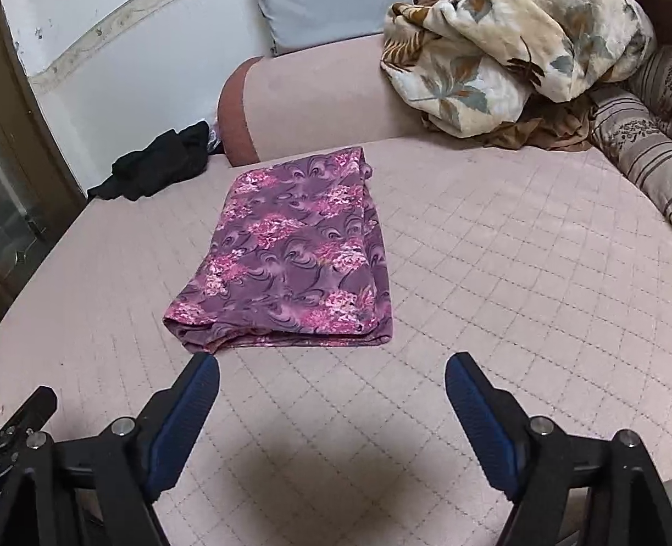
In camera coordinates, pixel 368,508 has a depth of 0.19 m.
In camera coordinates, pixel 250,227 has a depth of 0.39 m.
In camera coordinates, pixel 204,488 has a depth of 0.22 m.
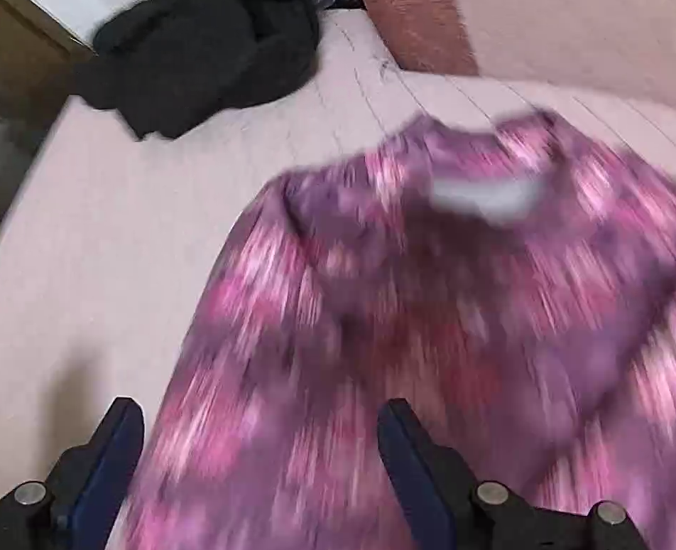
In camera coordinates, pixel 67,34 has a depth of 0.77 m.
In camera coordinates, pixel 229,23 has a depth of 0.29 m.
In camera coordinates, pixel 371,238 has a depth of 0.22 m.
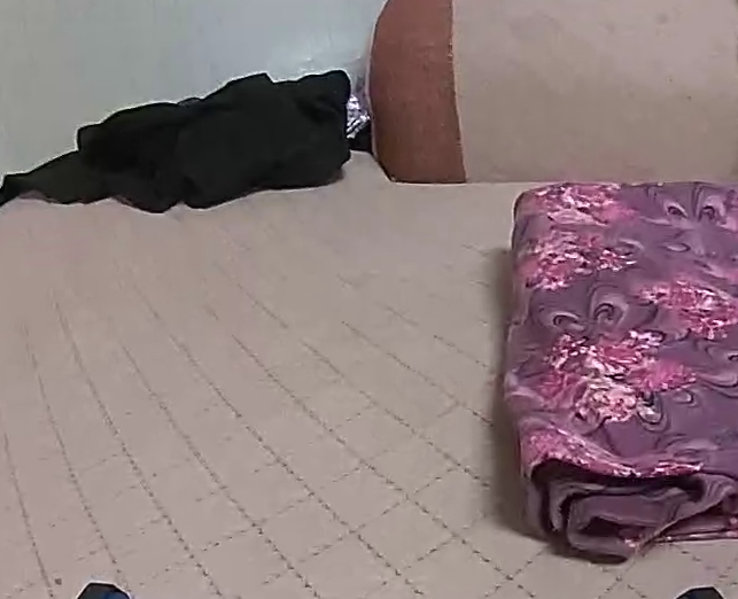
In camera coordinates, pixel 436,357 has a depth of 0.44 m.
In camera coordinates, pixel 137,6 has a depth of 1.04 m.
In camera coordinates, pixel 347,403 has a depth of 0.41 m.
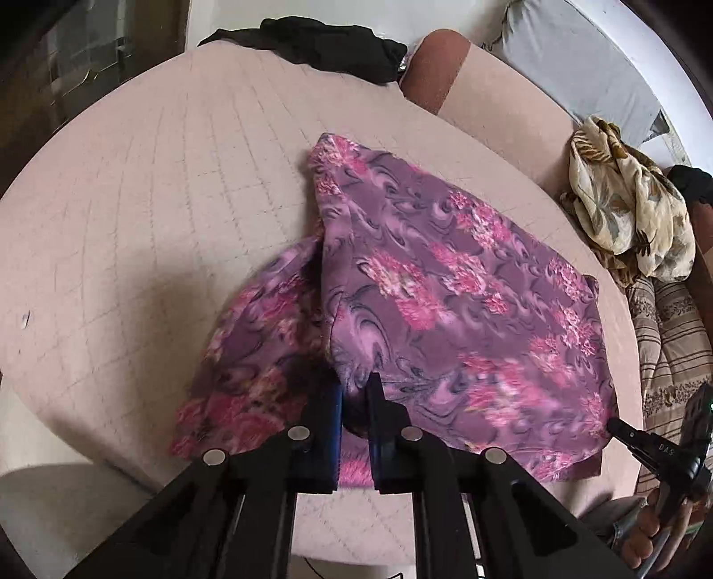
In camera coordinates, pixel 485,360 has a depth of 0.20 m.
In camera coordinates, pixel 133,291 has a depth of 0.16 m.
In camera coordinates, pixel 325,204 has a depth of 0.20 m.
